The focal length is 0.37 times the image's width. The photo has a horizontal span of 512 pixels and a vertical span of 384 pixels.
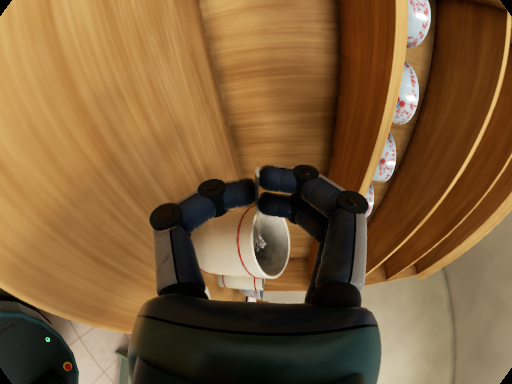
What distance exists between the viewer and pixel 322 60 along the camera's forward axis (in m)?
0.328

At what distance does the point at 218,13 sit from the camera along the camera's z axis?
0.855ft

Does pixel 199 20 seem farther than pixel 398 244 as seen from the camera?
No

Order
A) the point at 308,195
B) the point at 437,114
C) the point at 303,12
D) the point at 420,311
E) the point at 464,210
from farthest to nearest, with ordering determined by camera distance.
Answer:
1. the point at 420,311
2. the point at 464,210
3. the point at 437,114
4. the point at 303,12
5. the point at 308,195

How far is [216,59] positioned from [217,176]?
0.901ft

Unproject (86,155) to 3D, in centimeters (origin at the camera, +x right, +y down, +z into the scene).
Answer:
(-13.1, -2.8, 10.0)

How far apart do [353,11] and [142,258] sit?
0.475 meters

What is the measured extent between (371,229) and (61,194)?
0.978 m

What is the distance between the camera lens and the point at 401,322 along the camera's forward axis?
96.4 centimetres

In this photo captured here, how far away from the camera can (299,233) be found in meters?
0.910

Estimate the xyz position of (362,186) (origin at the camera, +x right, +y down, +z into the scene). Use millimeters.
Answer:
(201, -10, 314)

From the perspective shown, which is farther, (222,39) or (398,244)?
(398,244)

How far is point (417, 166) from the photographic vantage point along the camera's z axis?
1.347 ft

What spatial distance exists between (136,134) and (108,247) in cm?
11.3

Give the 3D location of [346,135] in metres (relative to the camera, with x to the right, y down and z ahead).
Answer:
(0.204, -0.127, 0.374)

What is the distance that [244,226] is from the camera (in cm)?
19.3

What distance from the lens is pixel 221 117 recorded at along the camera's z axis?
42.4 cm

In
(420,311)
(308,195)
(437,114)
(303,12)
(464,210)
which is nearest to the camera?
(308,195)

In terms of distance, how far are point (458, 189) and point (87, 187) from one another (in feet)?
3.077

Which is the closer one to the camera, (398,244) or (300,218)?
(300,218)

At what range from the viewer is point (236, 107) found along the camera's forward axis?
1.457 ft

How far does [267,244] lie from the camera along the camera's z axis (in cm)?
26.7

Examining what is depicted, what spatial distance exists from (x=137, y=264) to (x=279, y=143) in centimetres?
46.4
